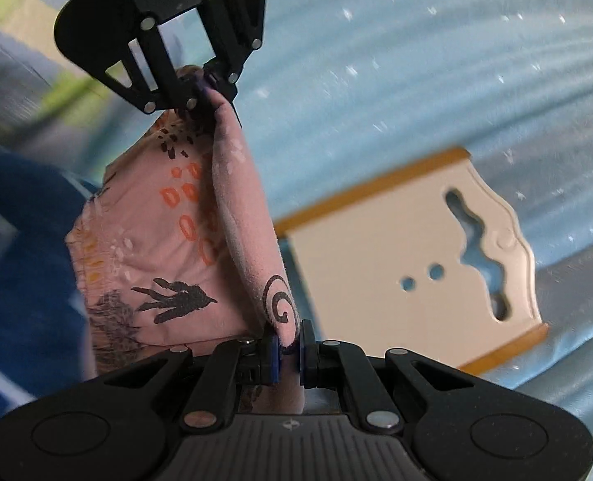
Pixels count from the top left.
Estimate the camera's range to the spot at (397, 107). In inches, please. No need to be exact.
Looks like 21 in.
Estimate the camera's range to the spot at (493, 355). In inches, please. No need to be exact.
Looks like 15 in.
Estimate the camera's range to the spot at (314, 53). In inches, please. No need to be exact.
Looks like 22 in.
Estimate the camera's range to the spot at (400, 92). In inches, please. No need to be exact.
Looks like 21 in.
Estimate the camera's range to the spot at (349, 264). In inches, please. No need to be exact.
Looks like 18 in.
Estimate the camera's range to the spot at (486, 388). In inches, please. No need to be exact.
Looks like 2 in.
